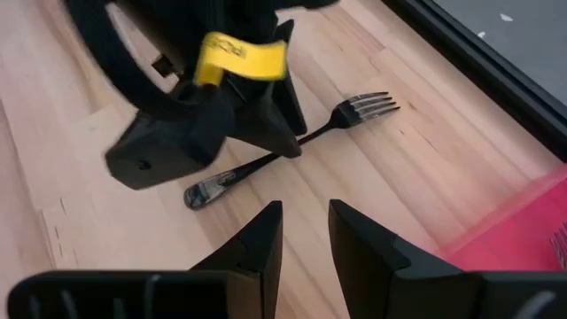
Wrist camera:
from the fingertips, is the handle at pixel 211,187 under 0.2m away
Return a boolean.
true
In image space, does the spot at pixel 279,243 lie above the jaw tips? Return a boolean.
false
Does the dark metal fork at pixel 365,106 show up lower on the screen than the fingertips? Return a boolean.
false
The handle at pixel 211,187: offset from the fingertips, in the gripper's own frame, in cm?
left 6.8, then down 4.7, then forward 11.7
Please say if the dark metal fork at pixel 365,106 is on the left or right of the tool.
right
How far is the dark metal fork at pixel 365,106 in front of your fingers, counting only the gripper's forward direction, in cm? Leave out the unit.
15.2
